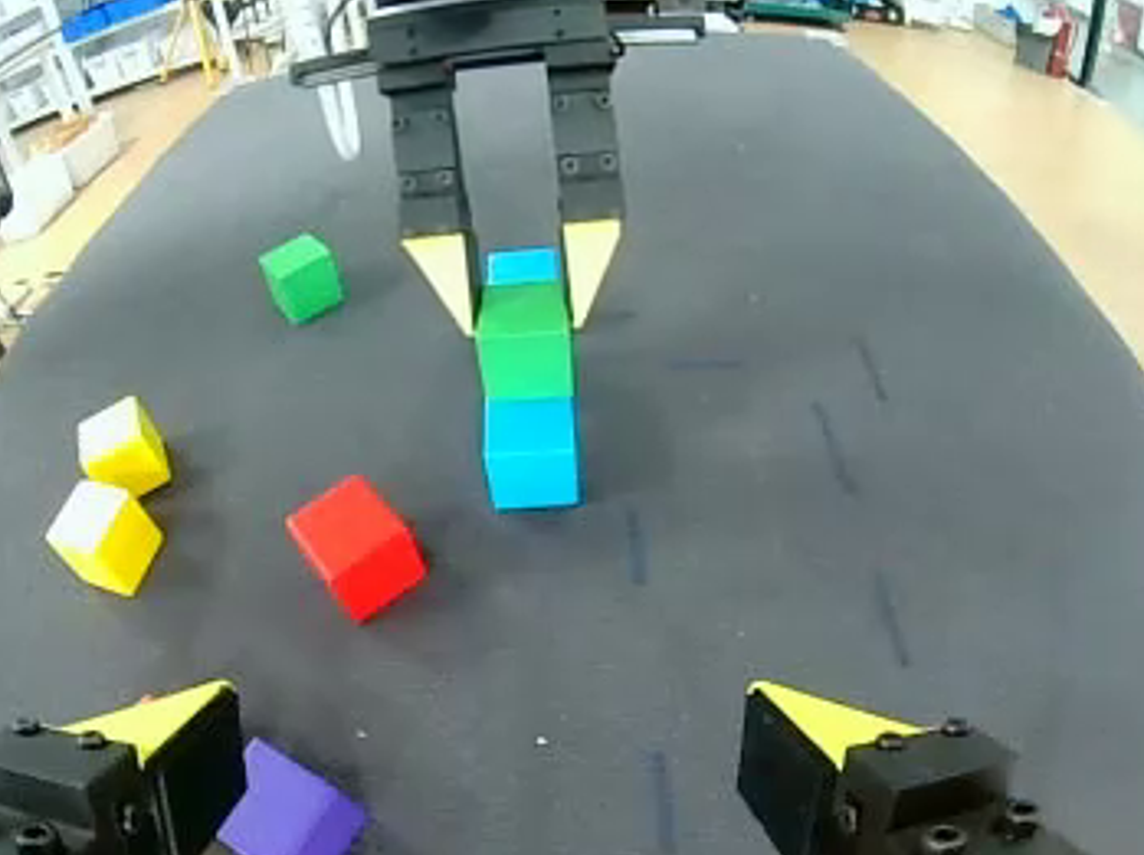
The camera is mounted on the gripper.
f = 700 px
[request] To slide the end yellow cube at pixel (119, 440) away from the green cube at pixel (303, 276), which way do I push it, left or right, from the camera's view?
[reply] Left
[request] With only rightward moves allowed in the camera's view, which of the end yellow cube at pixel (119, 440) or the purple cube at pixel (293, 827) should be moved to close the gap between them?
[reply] The end yellow cube
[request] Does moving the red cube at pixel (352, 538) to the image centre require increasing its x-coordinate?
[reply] Yes
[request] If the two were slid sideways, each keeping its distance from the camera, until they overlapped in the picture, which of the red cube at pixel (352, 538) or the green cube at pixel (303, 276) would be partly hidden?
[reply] The green cube
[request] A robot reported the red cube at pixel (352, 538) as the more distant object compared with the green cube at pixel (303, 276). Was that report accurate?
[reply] No
